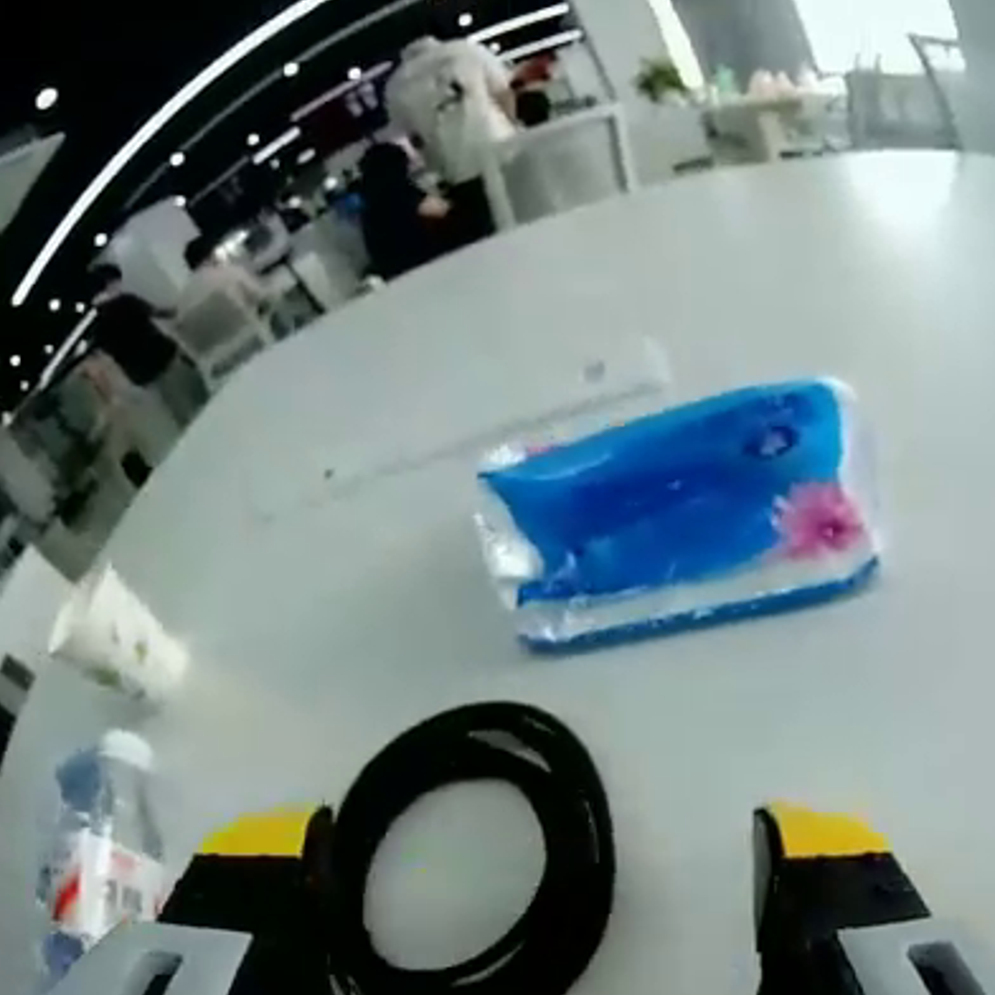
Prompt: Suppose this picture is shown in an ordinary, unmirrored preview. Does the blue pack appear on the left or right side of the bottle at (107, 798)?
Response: Right

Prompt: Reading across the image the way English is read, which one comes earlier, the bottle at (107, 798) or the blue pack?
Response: The bottle

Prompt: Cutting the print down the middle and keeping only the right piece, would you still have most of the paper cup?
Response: No

